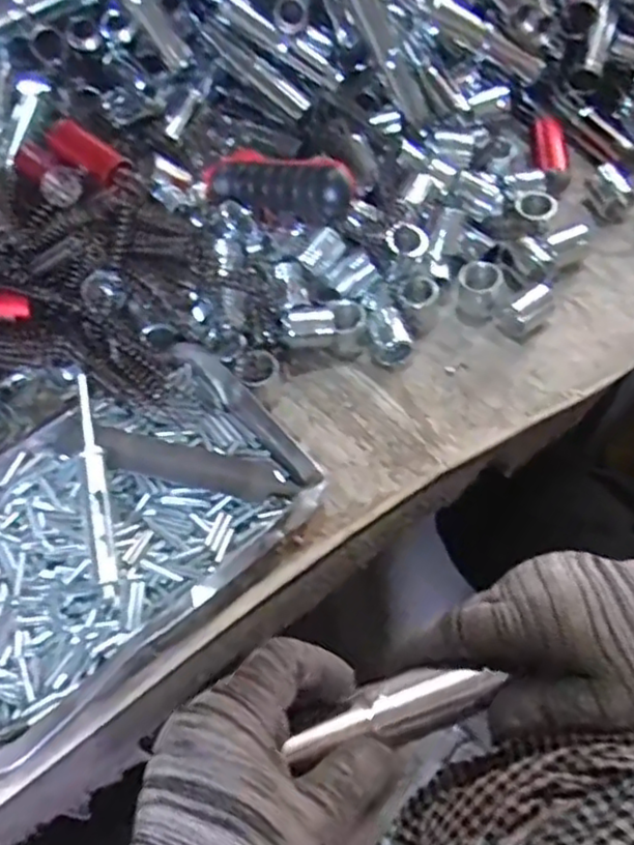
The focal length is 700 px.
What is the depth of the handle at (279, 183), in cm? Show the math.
Edge pixels: (203, 179), (355, 193)
Physical span ≈ 11.0 cm
Apparent span = √((355 - 203)² + (193 - 179)²) = 153 px
Distance from the camera = focal length · physical span / apparent span = 700 · 11.0 / 153 = 50.3 cm
